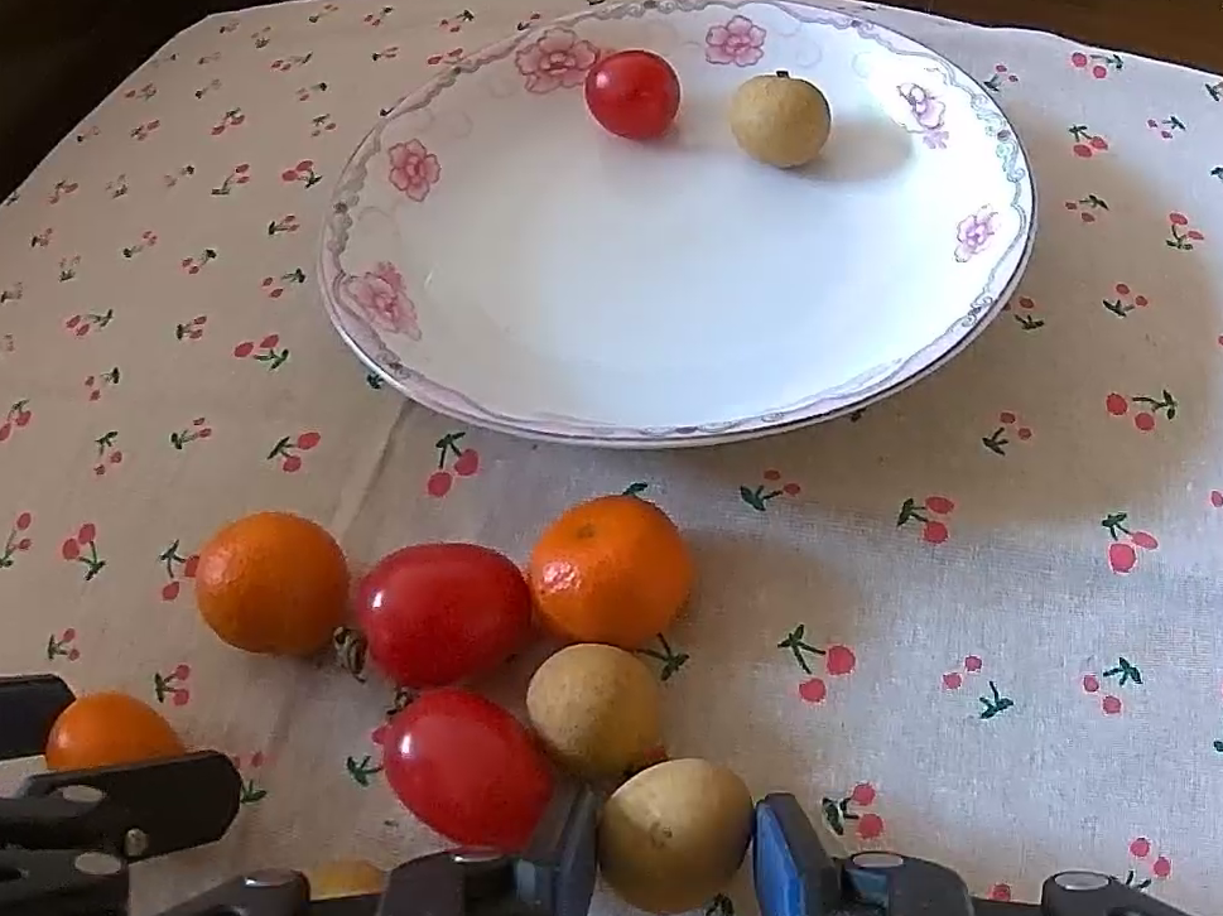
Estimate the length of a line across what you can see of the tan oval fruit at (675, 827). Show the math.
True size: about 2.4 cm
Edge pixels: (675, 760), (675, 914)
Size in the image = 914 - 760 = 154 px
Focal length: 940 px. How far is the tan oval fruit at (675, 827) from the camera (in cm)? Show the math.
Depth = focal length * true size / size in the image = 940 * 2.4 / 154 = 14.6 cm
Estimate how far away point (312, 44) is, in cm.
33.9
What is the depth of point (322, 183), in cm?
29.0
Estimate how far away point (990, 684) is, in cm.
18.9
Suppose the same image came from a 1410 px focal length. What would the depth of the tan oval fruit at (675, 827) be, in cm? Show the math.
Depth = focal length * true size / size in the image = 1410 * 2.4 / 154 = 22.0 cm
